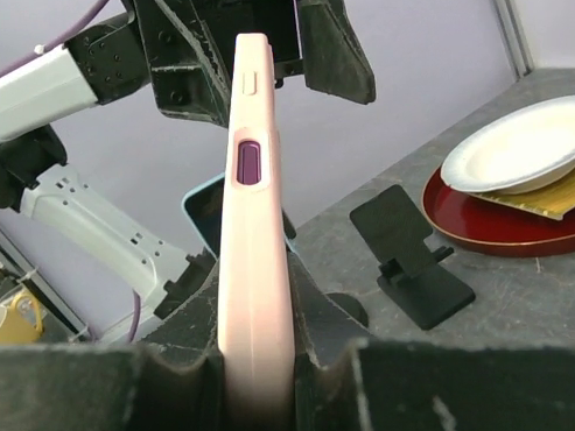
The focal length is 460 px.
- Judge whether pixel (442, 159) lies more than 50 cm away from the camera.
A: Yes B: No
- A
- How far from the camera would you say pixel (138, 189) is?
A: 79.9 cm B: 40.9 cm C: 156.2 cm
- A
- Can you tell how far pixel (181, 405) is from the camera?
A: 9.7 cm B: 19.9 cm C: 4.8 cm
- C
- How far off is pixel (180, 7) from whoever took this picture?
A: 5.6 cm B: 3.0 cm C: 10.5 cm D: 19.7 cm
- D
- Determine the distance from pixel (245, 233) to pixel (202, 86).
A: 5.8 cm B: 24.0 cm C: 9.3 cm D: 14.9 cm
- D
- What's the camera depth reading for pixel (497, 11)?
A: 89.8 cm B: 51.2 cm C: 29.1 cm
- A
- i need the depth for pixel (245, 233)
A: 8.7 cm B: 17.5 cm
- A
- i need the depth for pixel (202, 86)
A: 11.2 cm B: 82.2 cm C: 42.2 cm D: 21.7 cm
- D
